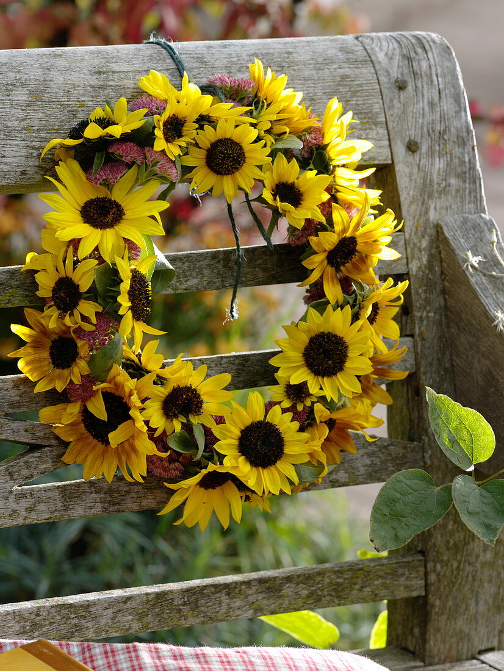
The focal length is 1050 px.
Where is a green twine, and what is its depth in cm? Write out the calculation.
Location: (230, 213)
Edges: (166, 39), (236, 317)
Size in pixels = √((236 − 166)² + (317 − 39)²) = 287 px
Actual size ≈ 28.7 cm
Depth = focal length × actual size ÷ size in pixels = 1050 × 28.7 ÷ 287 = 105.0 cm
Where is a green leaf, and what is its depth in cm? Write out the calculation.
Location: (407, 508)
Edges: (371, 541), (434, 482)
Size in pixels = √((434 − 371)² + (541 − 482)²) = 86 px
Actual size ≈ 7.9 cm
Depth = focal length × actual size ÷ size in pixels = 1050 × 7.9 ÷ 86 = 96.5 cm
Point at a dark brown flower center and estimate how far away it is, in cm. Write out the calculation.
Location: (112, 417)
Edges: (91, 435), (123, 398)
Size in pixels = √((123 − 91)² + (435 − 398)²) = 49 px
Actual size ≈ 4.6 cm
Depth = focal length × actual size ÷ size in pixels = 1050 × 4.6 ÷ 49 = 98.6 cm
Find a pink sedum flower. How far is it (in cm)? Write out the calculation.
Location: (99, 331)
Edges: (79, 340), (116, 319)
Size in pixels = √((116 − 79)² + (340 − 319)²) = 43 px
Actual size ≈ 3.9 cm
Depth = focal length × actual size ÷ size in pixels = 1050 × 3.9 ÷ 43 = 95.2 cm
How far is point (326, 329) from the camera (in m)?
1.010
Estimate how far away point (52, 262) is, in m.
0.967
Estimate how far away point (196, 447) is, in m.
1.000
